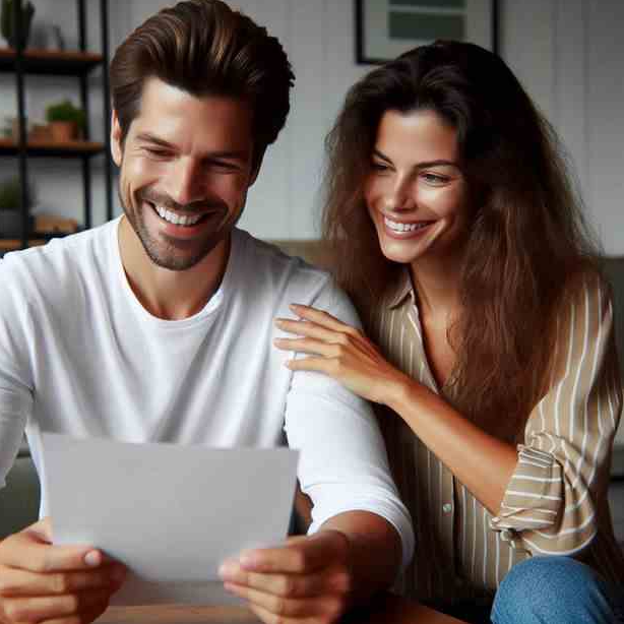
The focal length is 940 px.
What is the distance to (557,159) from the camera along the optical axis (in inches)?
62.4

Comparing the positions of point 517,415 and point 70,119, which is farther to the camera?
point 70,119

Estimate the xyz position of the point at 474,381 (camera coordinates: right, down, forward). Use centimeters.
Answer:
(25, 11, 146)

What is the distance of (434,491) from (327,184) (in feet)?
1.82

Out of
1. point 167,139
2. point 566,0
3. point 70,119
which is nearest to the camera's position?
point 167,139

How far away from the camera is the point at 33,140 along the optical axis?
12.7 feet

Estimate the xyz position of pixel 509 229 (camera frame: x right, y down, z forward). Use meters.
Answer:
(0.31, -0.13, 1.47)

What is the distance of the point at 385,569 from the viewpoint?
1.04m

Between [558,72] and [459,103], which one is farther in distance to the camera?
[558,72]

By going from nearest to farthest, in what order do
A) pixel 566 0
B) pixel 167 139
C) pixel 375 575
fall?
1. pixel 375 575
2. pixel 167 139
3. pixel 566 0

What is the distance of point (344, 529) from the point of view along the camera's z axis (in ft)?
3.50

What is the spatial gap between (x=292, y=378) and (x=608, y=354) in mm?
480

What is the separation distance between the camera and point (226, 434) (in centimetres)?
137

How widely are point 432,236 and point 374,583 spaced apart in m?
0.62

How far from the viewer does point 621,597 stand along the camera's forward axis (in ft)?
4.42

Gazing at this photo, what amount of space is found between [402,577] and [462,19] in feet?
12.4

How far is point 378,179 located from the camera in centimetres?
150

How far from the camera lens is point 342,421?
1274 millimetres

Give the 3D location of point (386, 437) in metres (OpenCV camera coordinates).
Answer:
(0.12, 0.20, 1.51)

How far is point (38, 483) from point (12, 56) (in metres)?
2.39

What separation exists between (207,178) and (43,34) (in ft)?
10.3

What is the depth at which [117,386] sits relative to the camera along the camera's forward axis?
4.33ft
